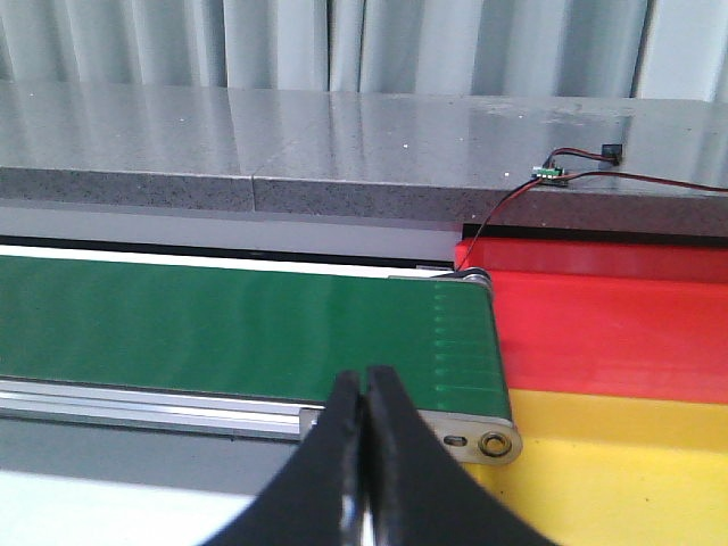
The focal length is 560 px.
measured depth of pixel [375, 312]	38.3 cm
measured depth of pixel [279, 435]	30.8 cm
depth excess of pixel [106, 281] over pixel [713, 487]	9.3 cm
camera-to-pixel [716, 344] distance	46.5 cm
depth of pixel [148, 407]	31.0 cm
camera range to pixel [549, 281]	56.7 cm
